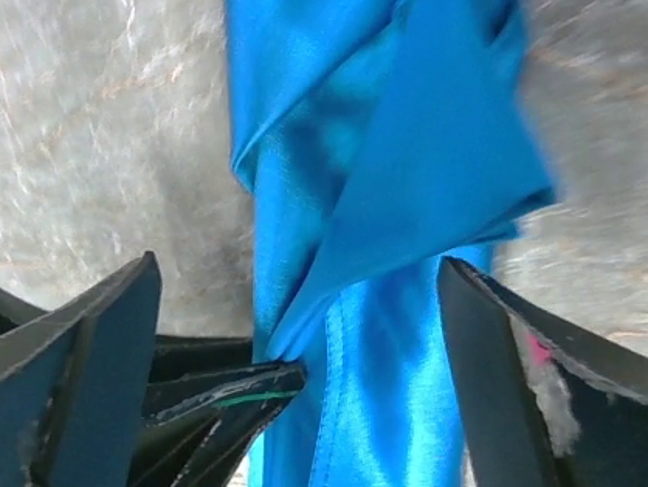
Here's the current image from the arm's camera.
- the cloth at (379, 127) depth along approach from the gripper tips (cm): 4.2
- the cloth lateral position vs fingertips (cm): right 2.3
